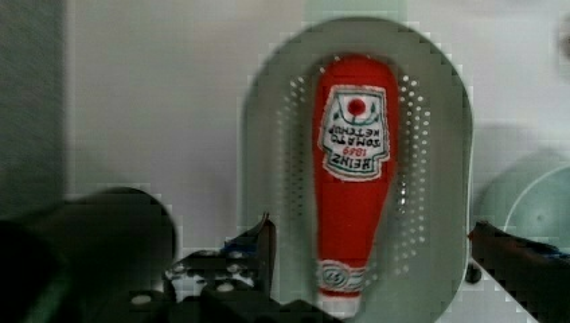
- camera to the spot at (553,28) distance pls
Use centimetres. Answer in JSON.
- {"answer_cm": 38.3}
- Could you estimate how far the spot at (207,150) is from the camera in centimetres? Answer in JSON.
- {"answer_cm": 36.6}
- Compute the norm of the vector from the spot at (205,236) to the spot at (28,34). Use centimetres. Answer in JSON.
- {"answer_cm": 22.3}
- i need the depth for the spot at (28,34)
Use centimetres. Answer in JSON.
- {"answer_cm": 34.4}
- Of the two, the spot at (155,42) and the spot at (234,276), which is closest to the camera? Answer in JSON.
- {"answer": "spot at (234,276)"}
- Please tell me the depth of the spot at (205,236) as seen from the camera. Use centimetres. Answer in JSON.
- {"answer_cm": 36.0}
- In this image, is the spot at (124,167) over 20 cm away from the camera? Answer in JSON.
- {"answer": true}
